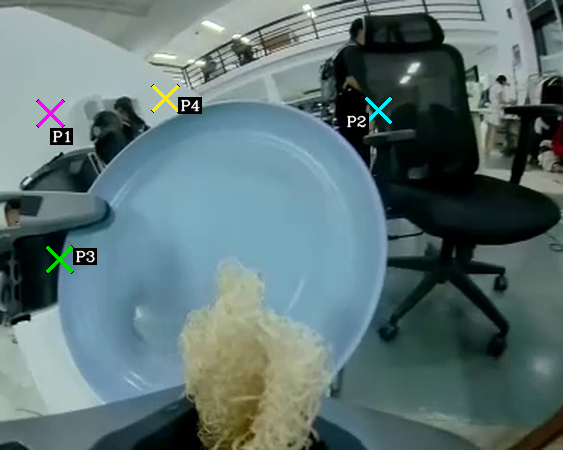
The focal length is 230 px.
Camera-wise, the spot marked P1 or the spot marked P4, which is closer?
the spot marked P1
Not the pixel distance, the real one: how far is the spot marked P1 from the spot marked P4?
about 192.5 centimeters
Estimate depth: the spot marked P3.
about 14.7 centimeters
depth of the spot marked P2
about 83.7 centimeters
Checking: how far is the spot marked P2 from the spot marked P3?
about 100.6 centimeters
